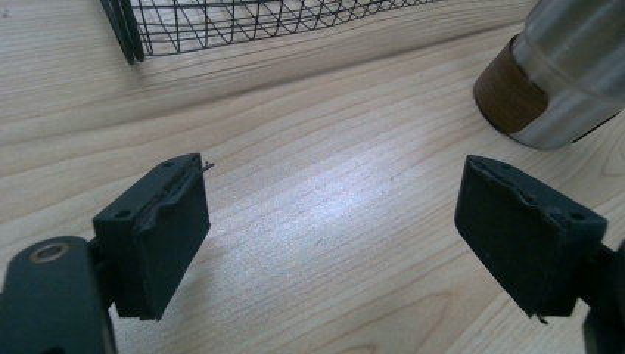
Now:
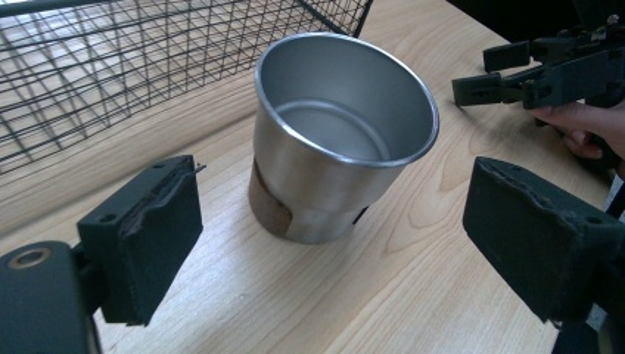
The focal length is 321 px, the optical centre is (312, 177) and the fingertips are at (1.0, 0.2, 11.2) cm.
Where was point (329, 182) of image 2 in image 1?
out of view
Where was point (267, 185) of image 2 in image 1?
[525, 67]
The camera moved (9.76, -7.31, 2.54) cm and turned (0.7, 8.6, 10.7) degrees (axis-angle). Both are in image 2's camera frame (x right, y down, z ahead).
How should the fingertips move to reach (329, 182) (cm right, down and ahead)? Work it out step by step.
Match in image 1: out of view, so can't triangulate
Depth by eye ≈ 12.1 cm
Right of the camera = (x − centre x) × depth / focal length = (329 − 312) × 12.1 / 321 = 0.6 cm
Down from the camera = (y − centre y) × depth / focal length = (182 − 177) × 12.1 / 321 = 0.2 cm
From the fingertips = (right, down, depth) − fingertips = (0.6, 0.2, 12.1) − (1.0, 0.2, 11.2) = (-0.4, 0.0, 0.9) cm
Would the fingertips close on that exact spot? maybe
